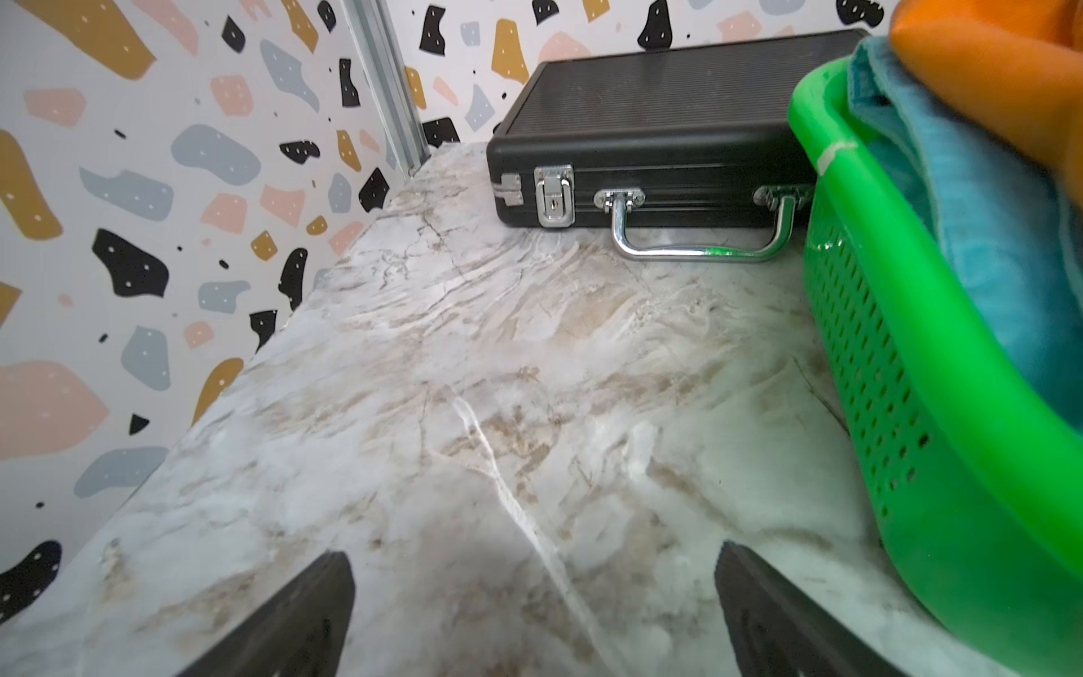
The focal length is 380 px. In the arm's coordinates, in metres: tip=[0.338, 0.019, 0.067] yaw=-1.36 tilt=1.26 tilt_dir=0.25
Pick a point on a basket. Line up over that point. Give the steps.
Basket: pixel (968, 455)
Spot straight below the gripper: (556, 619)
Offset right in the picture ≈ 0.091 m
Offset up in the picture ≈ 0.007 m
Picture right, in the arm's axes = (cos(yaw), sin(yaw)) = (cos(-1.36), sin(-1.36)) = (0.209, -0.978)
Picture up, in the arm's axes = (-sin(yaw), cos(yaw)) = (0.978, 0.209)
Move = offset right × picture right + offset up × picture up = 0.091 × (0.209, -0.978) + 0.007 × (0.978, 0.209) = (0.026, -0.088) m
Goal = tip + move = (0.338, 0.019) + (0.026, -0.088) = (0.364, -0.069) m
Distance to move = √(0.026² + (-0.088)²) = 0.092 m
Lined up to begin with (within 0.02 m)? 0.092 ≥ 0.02, so no
